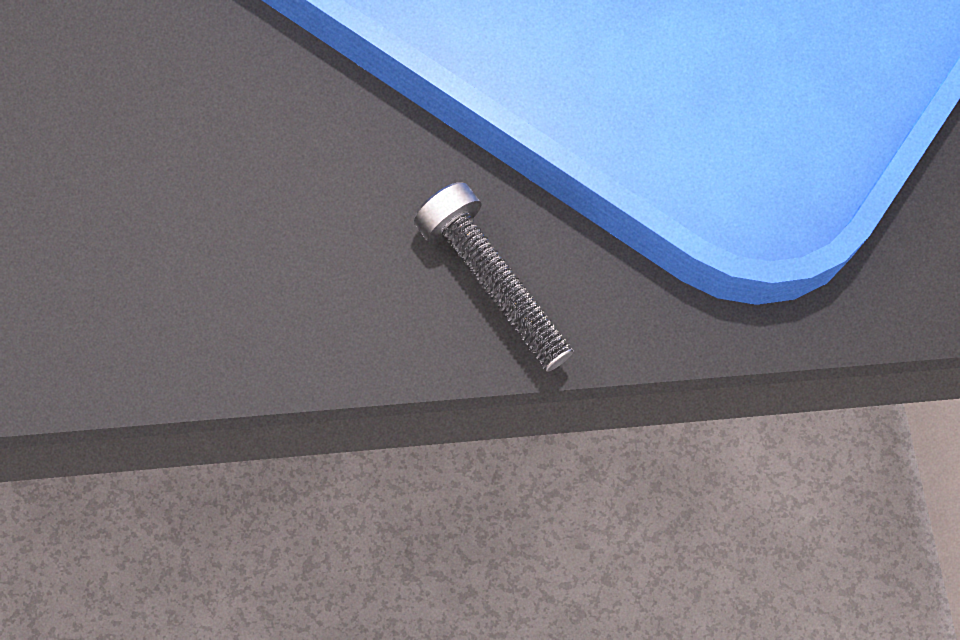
Prompt: The spot at [355, 388] vs the spot at [53, 541], which is nearer the lens?
Response: the spot at [355, 388]

Prompt: How much distance separates the camera from the bolt seen at [489, 269]?
Response: 36.1 cm

Prompt: What is the depth value of the spot at [583, 251]?
Response: 37.7 cm

